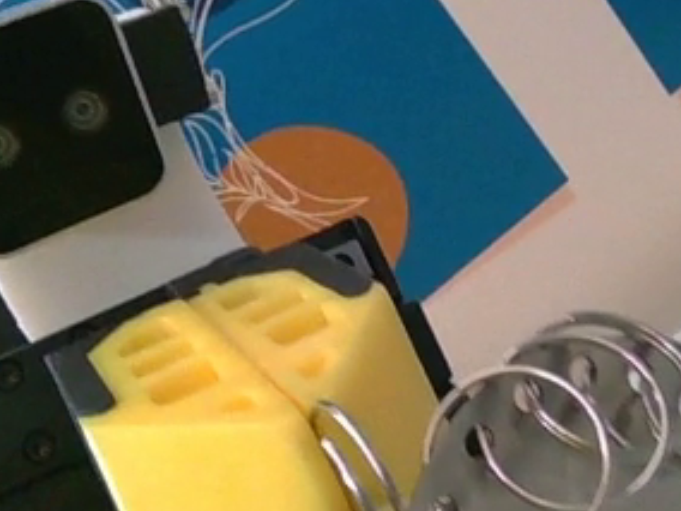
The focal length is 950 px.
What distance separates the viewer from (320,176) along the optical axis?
0.736m

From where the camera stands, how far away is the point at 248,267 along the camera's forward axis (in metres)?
0.177

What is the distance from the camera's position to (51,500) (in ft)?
0.579

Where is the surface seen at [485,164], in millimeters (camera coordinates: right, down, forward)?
(116, -73, 763)

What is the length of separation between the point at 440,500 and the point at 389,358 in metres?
0.021

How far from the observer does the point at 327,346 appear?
13.2 centimetres

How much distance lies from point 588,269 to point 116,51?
0.669 m

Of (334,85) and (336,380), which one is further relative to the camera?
(334,85)

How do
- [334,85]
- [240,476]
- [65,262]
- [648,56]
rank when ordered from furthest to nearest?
[648,56]
[334,85]
[65,262]
[240,476]

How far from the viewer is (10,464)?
0.571 ft

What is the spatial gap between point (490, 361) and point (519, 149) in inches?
6.94

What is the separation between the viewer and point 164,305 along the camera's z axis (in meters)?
0.167

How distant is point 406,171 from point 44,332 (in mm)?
581

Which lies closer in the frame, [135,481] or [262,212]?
[135,481]

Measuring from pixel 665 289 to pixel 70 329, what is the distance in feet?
2.344

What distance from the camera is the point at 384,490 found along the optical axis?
0.115 meters

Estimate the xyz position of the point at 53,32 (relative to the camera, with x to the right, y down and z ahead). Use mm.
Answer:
(-54, -42, 174)

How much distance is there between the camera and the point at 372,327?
13.6 centimetres

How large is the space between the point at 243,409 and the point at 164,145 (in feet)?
0.269

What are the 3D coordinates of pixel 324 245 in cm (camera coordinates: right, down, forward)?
(-0.4, -0.2, 21.3)

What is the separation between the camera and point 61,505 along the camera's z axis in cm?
17.7

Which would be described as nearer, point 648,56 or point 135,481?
point 135,481

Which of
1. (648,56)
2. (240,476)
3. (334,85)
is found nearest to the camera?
(240,476)
